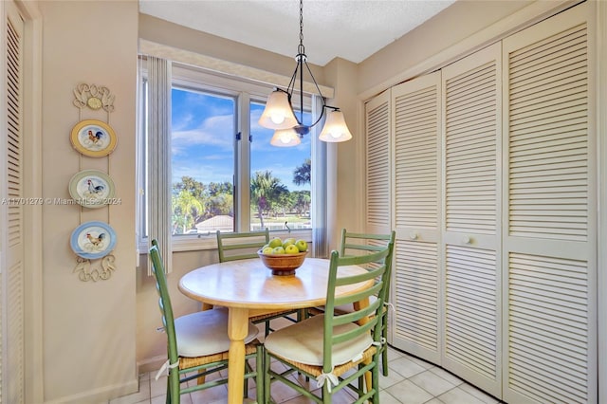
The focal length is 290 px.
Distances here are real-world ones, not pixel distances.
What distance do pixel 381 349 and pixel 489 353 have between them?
0.73m

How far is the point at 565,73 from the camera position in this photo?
151 cm

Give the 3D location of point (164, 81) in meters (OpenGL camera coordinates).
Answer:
(-0.98, 0.86, -2.06)

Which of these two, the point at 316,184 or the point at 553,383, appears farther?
the point at 316,184

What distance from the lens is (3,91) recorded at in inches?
50.0

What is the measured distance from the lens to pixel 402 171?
7.86 ft

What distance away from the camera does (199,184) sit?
2402 mm

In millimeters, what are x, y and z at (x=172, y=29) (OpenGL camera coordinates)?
(-990, 1297, -2193)

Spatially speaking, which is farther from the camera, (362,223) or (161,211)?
(362,223)

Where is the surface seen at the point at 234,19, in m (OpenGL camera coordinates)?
(-0.51, 1.36, -2.17)

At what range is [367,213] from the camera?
279cm

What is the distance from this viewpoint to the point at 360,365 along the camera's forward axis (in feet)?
5.36

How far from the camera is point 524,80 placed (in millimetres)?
1678

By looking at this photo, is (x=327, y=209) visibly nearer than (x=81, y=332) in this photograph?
No

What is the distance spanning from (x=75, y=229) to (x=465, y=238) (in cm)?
244

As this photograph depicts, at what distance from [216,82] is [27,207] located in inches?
60.4

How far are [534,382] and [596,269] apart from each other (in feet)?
2.37

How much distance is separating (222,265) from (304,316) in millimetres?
736

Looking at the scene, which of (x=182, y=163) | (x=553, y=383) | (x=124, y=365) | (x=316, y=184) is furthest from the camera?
(x=316, y=184)

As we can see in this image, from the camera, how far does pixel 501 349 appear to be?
5.74 feet

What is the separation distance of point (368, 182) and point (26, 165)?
244 centimetres

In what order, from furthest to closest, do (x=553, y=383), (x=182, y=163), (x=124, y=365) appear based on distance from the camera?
(x=182, y=163), (x=124, y=365), (x=553, y=383)

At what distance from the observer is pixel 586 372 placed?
4.66 ft
